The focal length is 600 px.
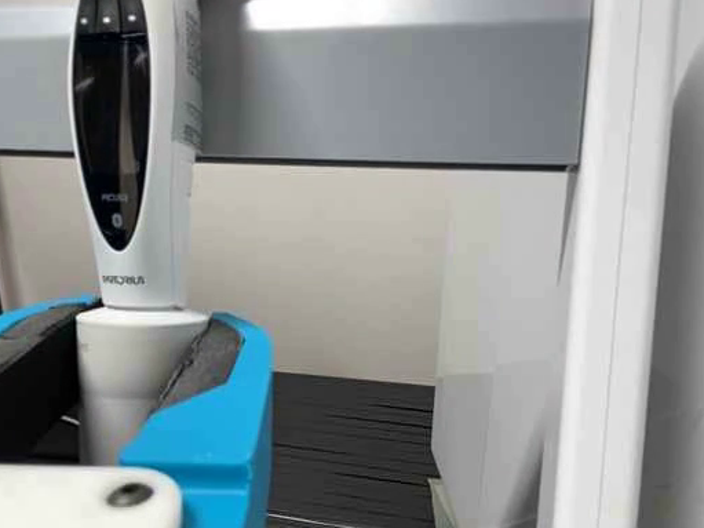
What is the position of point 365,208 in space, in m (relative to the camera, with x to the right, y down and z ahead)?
(0.019, -0.077, 0.833)

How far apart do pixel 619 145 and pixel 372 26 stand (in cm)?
7.7

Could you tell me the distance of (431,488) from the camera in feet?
1.788

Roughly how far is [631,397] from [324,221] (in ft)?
2.319

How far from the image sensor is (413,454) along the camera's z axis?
59.7 cm

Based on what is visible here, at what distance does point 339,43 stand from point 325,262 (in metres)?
0.688

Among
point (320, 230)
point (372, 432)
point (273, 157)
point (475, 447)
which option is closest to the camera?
point (273, 157)

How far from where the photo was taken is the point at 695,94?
0.625 ft

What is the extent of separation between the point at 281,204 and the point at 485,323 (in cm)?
52.7

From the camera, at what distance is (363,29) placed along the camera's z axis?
181mm

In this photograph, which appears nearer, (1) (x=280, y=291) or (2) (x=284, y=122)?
(2) (x=284, y=122)

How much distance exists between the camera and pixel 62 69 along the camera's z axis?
202 mm

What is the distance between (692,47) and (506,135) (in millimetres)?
70

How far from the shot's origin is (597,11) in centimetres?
16.5

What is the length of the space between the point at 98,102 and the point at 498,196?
288 millimetres

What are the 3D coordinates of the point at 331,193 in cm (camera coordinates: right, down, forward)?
(-2.9, -9.9, 84.0)

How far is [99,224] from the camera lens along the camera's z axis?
0.383ft

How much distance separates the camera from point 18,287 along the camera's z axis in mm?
995

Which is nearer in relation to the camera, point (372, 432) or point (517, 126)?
point (517, 126)

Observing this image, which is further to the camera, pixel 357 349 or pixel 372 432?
pixel 357 349

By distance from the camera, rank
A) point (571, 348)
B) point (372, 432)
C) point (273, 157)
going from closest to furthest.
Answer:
1. point (571, 348)
2. point (273, 157)
3. point (372, 432)

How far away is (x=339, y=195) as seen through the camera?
33.00 inches

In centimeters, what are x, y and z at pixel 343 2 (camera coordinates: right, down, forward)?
(-0.3, -7.9, 18.4)
